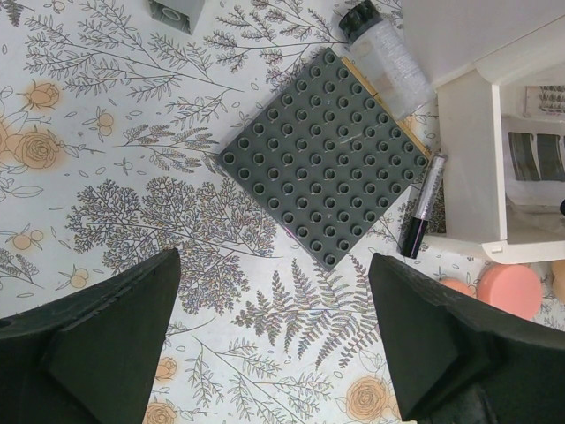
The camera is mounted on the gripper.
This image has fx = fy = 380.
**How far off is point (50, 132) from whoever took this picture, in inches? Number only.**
10.6

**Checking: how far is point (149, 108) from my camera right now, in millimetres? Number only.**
283

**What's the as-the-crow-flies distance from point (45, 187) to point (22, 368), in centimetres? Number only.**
25.2

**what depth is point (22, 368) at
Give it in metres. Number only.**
0.059

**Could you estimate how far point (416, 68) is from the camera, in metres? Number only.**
0.286

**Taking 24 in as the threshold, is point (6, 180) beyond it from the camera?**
No.

